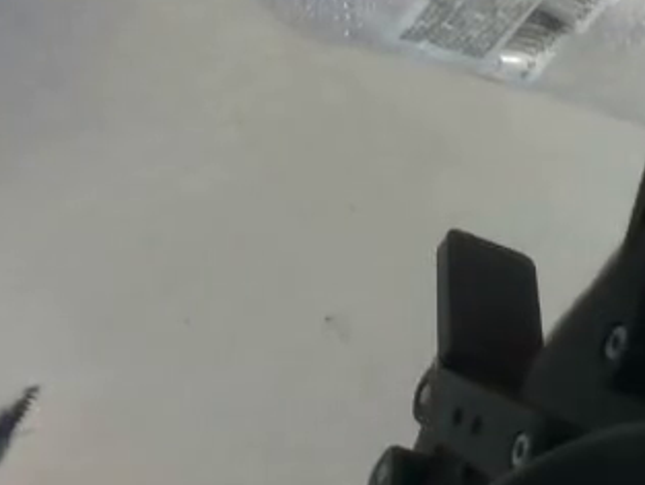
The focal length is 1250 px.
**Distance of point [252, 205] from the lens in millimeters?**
387

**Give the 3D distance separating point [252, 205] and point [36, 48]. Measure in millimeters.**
93

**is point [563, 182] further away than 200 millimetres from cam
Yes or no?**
yes

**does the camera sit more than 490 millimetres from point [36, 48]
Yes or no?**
no

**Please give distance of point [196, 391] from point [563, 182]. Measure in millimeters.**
150

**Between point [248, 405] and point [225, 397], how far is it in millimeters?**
13

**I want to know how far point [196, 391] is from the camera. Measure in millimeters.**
453

